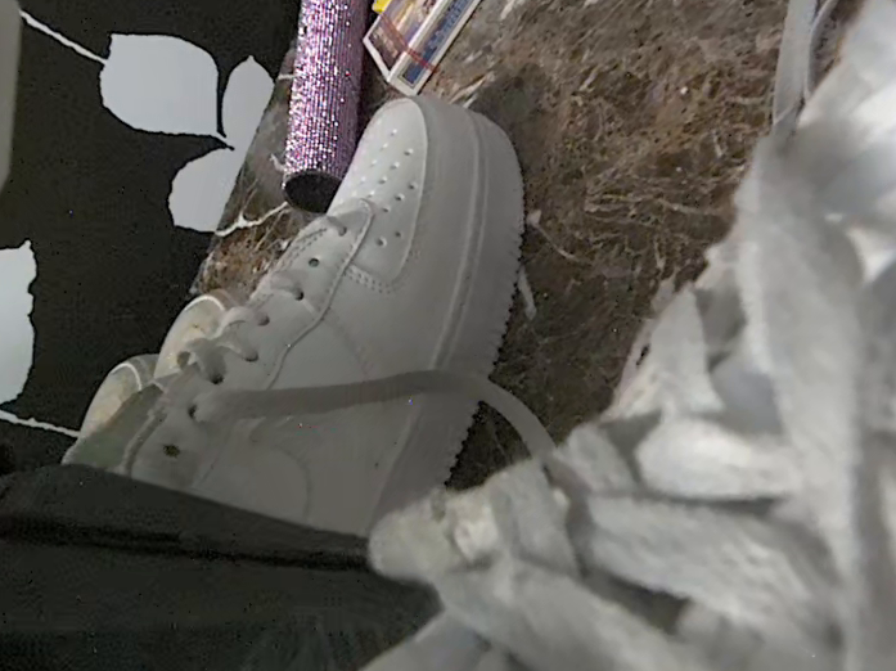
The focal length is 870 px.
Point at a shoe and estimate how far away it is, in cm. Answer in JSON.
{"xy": [385, 296], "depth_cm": 29.0}
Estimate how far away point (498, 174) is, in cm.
33.1
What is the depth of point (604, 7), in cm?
34.7
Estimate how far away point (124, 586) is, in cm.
10.6
